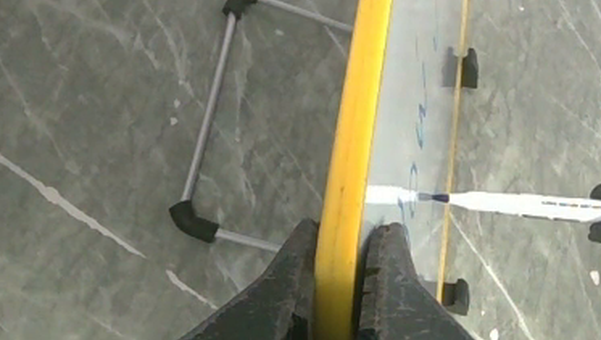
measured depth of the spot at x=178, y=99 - 376mm
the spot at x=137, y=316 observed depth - 331mm
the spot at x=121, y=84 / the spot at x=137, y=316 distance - 117mm
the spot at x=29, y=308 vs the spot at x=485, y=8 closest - the spot at x=29, y=308
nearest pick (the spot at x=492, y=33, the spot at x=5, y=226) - the spot at x=5, y=226
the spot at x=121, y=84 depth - 364mm
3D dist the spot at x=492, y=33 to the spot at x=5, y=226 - 354mm
